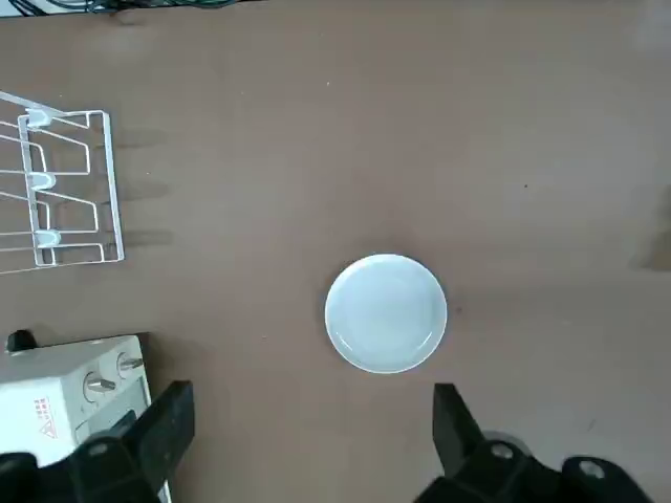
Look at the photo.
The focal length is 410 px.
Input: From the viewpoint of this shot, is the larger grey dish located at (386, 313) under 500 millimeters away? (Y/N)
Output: N.
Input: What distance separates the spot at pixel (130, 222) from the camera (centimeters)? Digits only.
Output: 63.4
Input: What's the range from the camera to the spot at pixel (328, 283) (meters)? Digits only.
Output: 0.636
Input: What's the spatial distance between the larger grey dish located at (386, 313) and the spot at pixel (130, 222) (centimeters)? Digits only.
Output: 42.4
